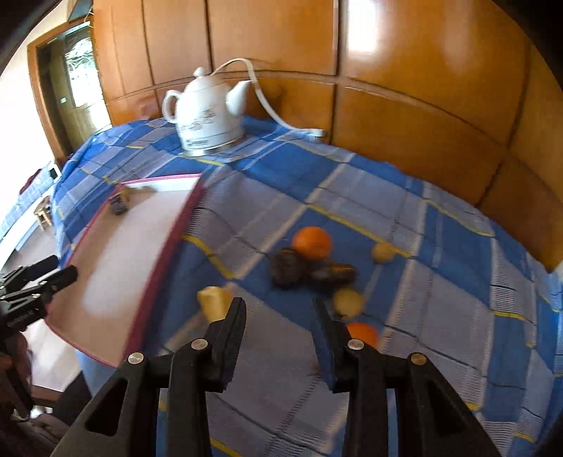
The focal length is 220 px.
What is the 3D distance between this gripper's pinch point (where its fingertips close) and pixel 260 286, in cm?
10.7

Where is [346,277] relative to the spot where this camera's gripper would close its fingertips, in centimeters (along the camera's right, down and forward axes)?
(6.4, -0.6, 6.7)

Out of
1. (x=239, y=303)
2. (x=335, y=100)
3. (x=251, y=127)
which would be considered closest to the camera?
(x=239, y=303)

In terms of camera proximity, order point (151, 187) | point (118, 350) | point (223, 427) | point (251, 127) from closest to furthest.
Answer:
point (223, 427) → point (118, 350) → point (151, 187) → point (251, 127)

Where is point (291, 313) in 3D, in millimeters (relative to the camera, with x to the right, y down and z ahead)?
(15, 70, 214)

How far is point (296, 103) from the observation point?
17.26 inches

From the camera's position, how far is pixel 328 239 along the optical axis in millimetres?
241

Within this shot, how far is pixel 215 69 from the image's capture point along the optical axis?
462 millimetres

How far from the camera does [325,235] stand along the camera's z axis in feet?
0.789

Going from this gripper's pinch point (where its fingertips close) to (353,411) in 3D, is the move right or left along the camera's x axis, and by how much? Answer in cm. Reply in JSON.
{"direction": "right", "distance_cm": 2.2}

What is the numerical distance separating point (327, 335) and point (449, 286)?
0.252 metres

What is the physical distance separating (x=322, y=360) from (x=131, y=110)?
4.452 feet

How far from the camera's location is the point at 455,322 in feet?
0.622

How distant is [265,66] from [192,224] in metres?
0.436

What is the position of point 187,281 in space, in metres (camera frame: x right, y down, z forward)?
(-0.095, 0.038, 0.213)

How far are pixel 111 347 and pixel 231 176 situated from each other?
1.010 feet

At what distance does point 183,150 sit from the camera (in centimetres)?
45.9

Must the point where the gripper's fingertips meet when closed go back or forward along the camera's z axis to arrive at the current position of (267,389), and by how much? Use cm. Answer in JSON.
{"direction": "forward", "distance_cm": 3.5}

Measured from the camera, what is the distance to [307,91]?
1.314 ft

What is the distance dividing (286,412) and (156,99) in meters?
1.079

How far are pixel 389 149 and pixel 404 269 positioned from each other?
29.6 cm

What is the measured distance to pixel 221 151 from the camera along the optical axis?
43.4cm

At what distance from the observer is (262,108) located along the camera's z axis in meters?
0.495

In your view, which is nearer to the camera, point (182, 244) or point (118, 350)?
point (118, 350)

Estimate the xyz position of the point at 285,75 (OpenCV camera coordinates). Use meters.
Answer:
(0.020, -0.405, 0.396)

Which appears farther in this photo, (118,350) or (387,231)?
(387,231)

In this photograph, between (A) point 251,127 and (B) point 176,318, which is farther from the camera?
(A) point 251,127
